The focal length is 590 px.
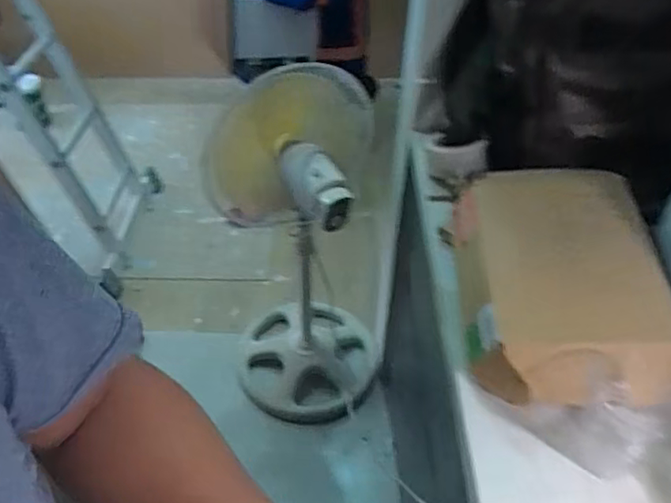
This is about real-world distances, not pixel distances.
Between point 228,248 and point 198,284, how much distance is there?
0.220 m

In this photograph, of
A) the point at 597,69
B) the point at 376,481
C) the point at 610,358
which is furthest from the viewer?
the point at 376,481

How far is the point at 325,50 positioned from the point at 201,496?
2.094 meters

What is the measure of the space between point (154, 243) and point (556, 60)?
5.508 feet

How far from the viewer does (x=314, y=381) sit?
172.0 centimetres

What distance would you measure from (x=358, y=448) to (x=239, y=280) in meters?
0.728

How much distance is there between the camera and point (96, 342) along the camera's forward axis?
30.3 cm

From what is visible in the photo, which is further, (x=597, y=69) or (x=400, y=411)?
(x=400, y=411)

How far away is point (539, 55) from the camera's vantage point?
0.903 meters

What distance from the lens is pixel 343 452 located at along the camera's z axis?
1.598 m

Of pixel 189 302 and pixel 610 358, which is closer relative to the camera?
pixel 610 358

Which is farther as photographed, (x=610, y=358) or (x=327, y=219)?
(x=327, y=219)

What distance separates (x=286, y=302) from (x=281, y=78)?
2.716 ft

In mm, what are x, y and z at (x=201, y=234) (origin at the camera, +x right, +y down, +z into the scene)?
(-509, -63, 2205)

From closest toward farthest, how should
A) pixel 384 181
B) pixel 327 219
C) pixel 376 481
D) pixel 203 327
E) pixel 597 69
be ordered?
1. pixel 597 69
2. pixel 327 219
3. pixel 376 481
4. pixel 203 327
5. pixel 384 181

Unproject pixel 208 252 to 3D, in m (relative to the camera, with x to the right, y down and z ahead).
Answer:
(-0.471, 0.003, 2.144)

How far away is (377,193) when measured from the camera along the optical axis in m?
2.073

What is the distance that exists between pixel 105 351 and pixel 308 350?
59.17 inches

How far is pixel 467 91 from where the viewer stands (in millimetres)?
1033

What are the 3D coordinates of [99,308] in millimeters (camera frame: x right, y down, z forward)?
(-122, 29, 297)

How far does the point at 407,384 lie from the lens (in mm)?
1669

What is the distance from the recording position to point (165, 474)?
0.359 m

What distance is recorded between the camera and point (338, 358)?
1.757 m
